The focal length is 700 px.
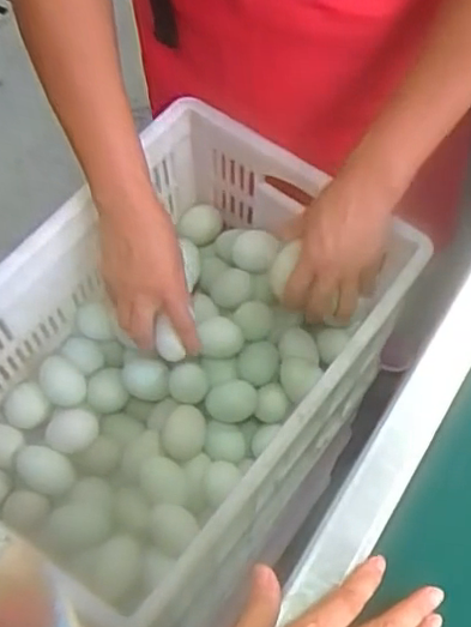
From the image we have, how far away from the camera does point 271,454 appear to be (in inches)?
23.59

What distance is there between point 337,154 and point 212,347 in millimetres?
243

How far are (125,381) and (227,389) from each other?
11.2 centimetres

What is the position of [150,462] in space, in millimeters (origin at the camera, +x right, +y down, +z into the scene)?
(-88, 155, 727)

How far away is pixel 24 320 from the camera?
0.736 meters

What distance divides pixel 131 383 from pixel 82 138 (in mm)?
250

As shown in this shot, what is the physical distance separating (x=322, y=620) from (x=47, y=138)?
1616mm

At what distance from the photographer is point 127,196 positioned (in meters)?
0.683

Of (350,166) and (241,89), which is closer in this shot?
(350,166)

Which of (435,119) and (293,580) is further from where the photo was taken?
(435,119)

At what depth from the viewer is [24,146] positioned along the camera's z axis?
5.876 ft

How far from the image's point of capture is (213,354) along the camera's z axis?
0.769 m

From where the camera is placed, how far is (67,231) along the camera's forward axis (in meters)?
0.729

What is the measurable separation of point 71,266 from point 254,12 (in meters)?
0.300

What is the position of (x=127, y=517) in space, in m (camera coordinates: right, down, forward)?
(-0.112, 0.212, 0.719)

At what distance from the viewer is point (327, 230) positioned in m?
0.706

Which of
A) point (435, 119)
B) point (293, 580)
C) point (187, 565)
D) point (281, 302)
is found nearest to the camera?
point (293, 580)

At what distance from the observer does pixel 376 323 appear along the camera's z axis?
0.675m

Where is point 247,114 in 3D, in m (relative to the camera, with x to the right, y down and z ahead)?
(0.015, -0.202, 0.780)

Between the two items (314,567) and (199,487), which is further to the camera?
(199,487)

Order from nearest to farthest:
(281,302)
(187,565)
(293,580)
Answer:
(293,580), (187,565), (281,302)

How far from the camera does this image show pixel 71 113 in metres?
0.657

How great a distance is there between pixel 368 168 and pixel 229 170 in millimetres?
209
